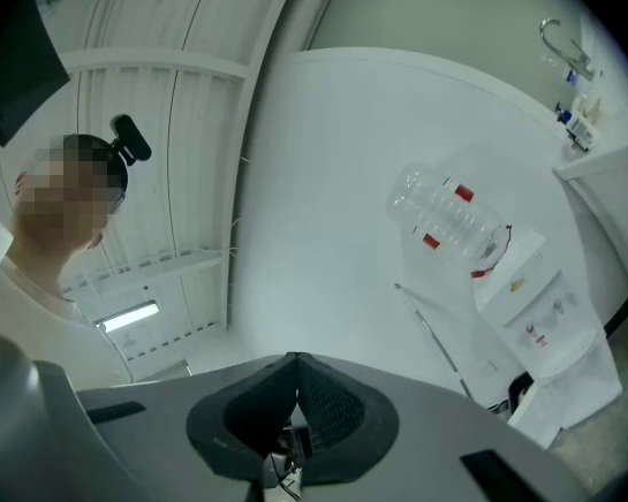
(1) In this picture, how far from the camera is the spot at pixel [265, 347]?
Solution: 2165 mm
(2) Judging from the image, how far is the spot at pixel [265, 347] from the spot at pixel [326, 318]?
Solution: 1450 mm
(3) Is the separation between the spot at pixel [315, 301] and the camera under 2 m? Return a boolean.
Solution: True
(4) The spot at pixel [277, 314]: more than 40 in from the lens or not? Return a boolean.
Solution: True
